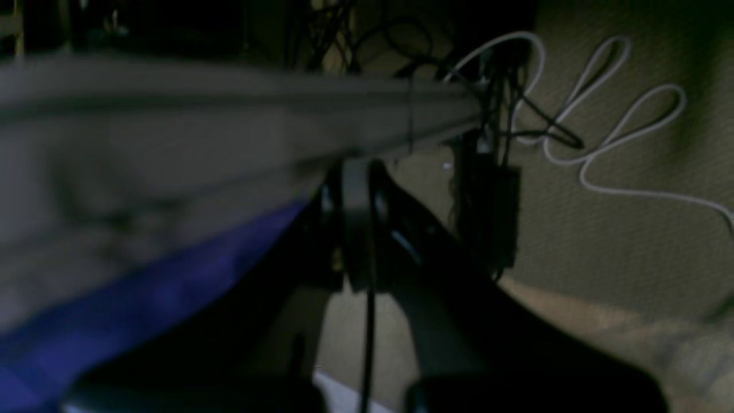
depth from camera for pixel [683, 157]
20.4cm
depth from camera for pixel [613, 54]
20.5cm
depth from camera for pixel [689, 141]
20.0cm
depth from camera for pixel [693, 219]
21.2cm
